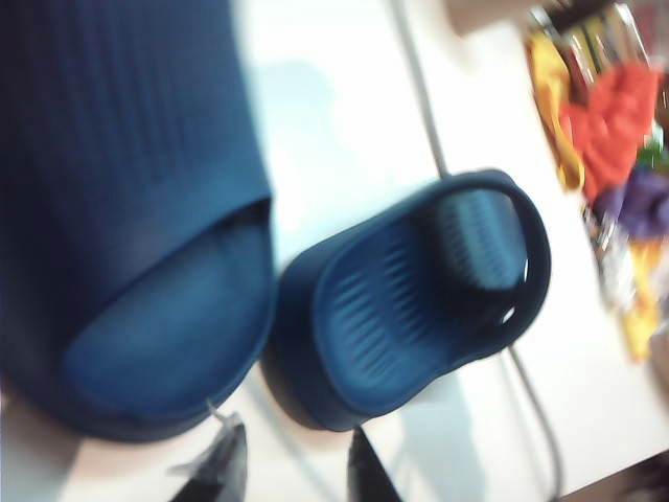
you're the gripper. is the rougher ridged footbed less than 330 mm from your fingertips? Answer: Yep
